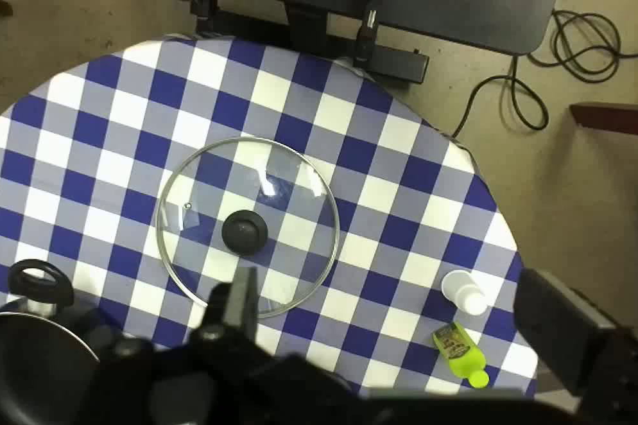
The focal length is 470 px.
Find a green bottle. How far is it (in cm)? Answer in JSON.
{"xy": [456, 345], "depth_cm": 59.8}
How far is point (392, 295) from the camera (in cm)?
65.1
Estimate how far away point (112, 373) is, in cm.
9.6
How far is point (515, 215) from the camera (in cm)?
130.7
